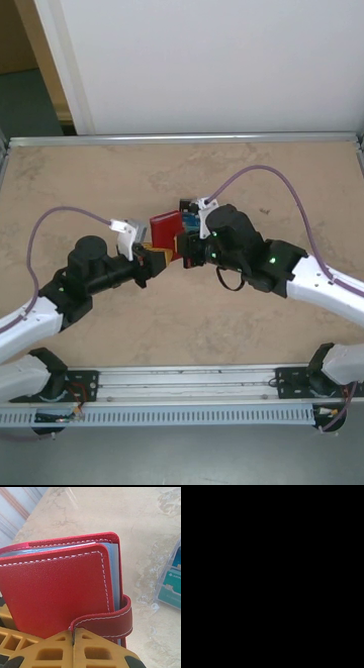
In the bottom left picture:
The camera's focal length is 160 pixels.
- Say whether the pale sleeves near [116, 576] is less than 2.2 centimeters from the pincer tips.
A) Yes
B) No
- B
